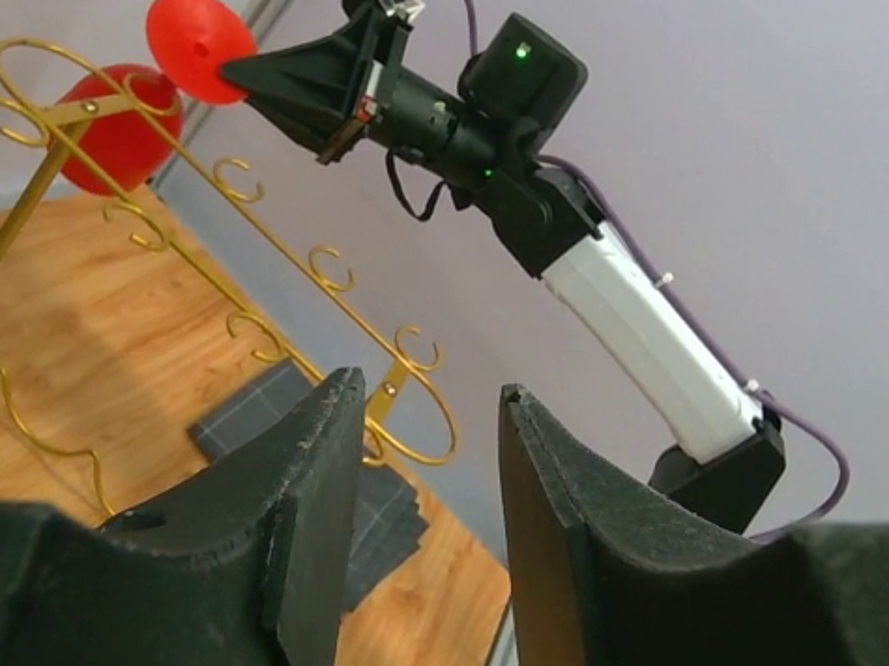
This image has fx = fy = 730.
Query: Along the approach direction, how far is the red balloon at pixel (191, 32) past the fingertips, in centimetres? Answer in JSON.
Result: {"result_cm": 31.8}
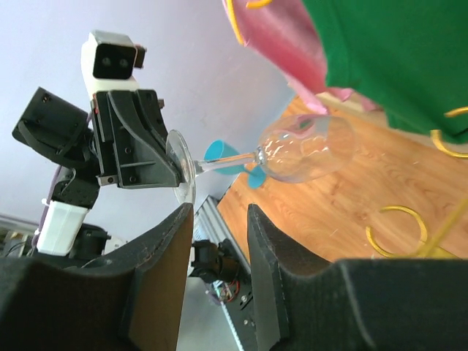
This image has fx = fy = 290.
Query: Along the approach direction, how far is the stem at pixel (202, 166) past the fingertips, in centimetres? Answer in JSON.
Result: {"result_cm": 8.2}
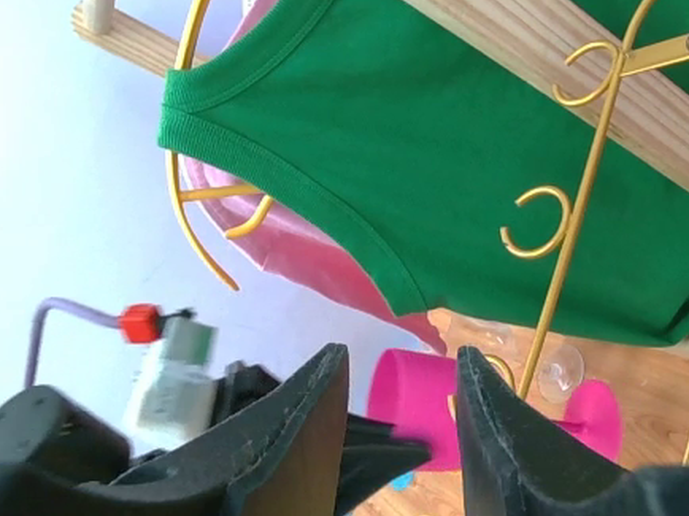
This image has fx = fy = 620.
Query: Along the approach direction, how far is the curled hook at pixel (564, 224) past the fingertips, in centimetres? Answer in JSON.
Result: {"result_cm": 10.4}
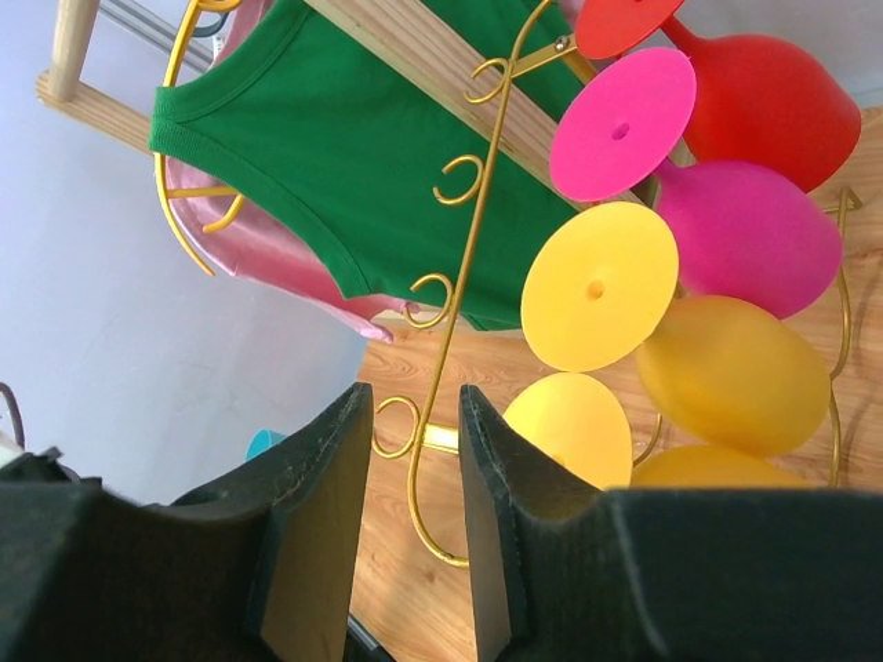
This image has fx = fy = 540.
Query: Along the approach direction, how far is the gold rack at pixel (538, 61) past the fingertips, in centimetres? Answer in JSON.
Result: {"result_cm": 24.2}
